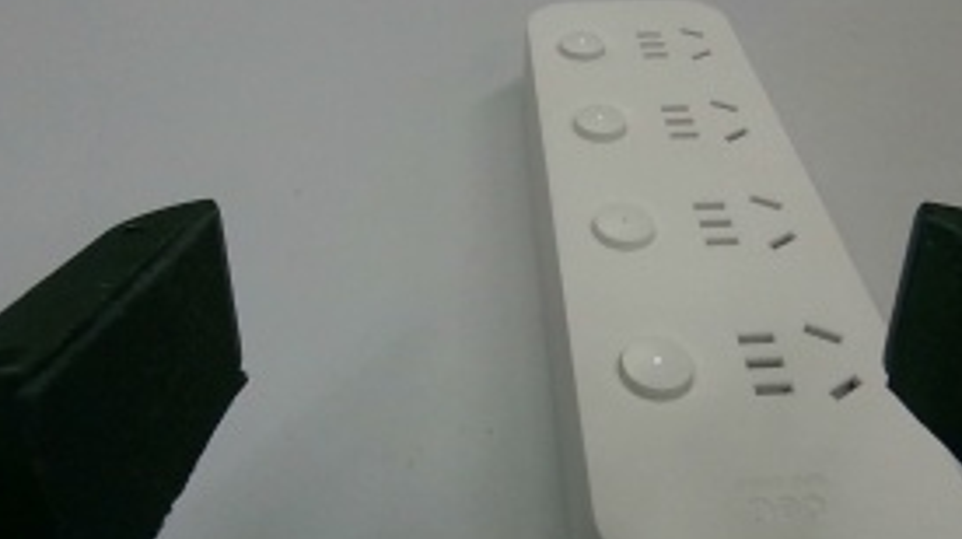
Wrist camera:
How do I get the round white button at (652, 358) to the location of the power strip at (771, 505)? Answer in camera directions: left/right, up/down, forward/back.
right 17 mm, then down 23 mm, then back 21 mm
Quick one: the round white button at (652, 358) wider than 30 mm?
no
